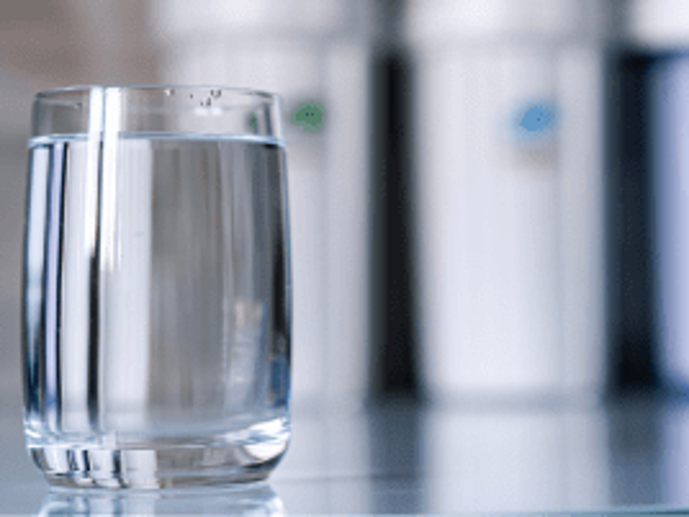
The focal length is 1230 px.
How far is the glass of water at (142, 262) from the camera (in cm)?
34.3
